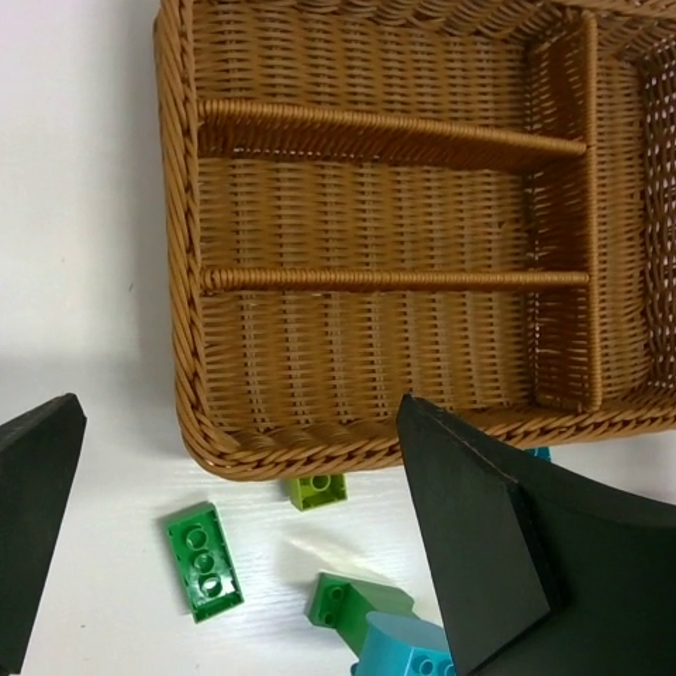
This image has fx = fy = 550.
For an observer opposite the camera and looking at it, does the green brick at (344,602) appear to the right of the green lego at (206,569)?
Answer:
no
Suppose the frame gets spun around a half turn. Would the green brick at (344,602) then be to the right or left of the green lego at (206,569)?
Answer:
left
